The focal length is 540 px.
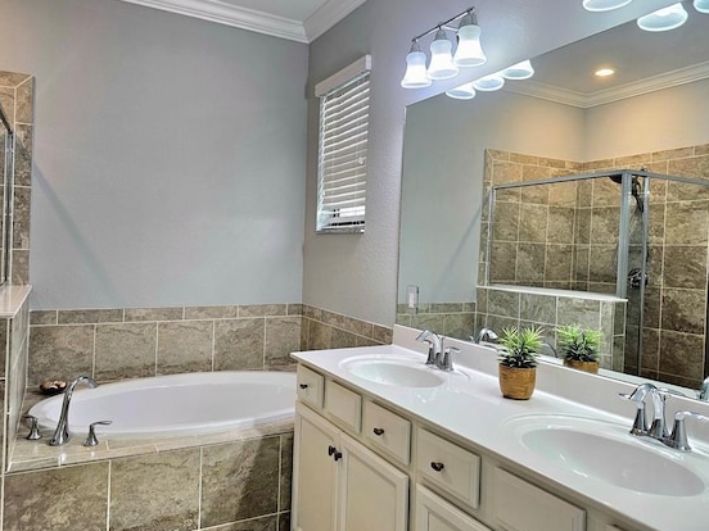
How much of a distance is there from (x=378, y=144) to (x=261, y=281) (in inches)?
47.8

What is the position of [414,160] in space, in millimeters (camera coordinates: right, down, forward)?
(270, -473, 2441)

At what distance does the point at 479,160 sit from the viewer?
82.2 inches

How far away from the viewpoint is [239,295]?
3.34 metres

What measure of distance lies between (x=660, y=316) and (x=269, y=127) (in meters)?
2.56

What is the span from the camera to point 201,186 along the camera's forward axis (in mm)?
3190

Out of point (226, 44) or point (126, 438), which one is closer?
point (126, 438)

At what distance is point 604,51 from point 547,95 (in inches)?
9.2

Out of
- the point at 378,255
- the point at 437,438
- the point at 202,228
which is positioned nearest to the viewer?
the point at 437,438

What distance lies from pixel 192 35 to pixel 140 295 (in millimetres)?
1524

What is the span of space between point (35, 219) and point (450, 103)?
2.15 meters

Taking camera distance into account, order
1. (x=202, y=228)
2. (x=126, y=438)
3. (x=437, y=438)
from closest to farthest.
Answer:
(x=437, y=438) < (x=126, y=438) < (x=202, y=228)

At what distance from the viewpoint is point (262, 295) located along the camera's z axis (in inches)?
134

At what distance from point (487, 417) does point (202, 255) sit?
221 cm

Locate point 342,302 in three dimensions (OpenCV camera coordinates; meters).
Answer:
(-0.07, 0.20, 3.05)

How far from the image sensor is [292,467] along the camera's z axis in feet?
7.80

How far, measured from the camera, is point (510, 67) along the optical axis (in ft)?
6.38

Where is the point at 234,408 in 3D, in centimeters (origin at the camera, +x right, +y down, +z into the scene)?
(-68, 81, 314)

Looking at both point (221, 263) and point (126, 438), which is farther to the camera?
point (221, 263)

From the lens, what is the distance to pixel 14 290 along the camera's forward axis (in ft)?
8.42

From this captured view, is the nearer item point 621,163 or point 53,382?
point 621,163

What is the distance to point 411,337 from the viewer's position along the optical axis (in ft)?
7.92

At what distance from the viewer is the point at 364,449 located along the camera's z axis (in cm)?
176
